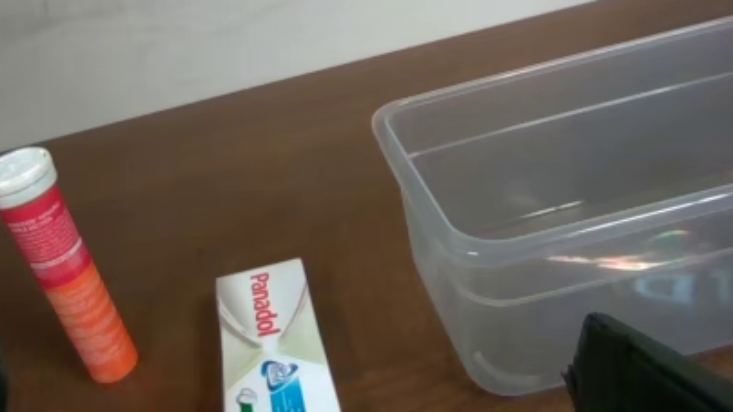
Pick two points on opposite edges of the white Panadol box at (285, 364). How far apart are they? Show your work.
Real size ≈ 4.9 cm
Edges: (223, 369), (324, 362)
Size in pixels = sqrt((324 - 223)^2 + (369 - 362)^2) = 101 px
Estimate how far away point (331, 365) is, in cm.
30.2
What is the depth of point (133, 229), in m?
0.445
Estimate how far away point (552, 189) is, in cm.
35.3
